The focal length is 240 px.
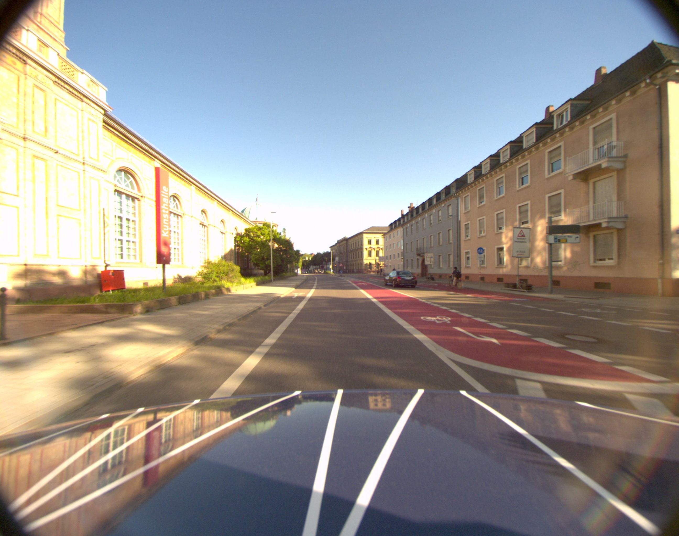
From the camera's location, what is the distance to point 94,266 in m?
11.3

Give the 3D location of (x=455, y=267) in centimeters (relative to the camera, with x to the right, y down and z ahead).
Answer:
(1523, -39, 3175)

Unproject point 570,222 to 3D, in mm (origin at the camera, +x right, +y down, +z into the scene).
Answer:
(15949, -3315, 16549)

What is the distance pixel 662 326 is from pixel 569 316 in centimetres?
184

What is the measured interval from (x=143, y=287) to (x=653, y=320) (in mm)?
23521

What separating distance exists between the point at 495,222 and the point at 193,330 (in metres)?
27.1

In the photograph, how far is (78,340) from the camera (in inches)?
218

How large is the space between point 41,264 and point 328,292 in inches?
535

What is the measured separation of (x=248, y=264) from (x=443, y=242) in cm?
3114

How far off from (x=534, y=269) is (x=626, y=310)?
11.6 metres

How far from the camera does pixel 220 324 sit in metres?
7.38

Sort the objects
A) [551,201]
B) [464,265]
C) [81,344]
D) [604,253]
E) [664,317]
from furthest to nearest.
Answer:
[464,265]
[551,201]
[604,253]
[664,317]
[81,344]

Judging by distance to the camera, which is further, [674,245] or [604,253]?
[604,253]

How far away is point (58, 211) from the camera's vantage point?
32.9 feet

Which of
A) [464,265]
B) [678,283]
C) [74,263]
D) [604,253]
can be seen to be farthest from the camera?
[464,265]

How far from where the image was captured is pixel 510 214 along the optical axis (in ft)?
72.5

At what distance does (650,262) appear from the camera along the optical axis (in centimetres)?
1245

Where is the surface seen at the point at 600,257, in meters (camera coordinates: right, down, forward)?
(16.20, -0.85, 14.86)

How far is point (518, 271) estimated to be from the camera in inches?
839

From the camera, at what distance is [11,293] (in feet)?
26.9

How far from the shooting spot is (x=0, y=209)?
8.29 m

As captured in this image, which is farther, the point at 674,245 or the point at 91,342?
the point at 674,245

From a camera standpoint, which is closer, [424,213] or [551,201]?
[551,201]
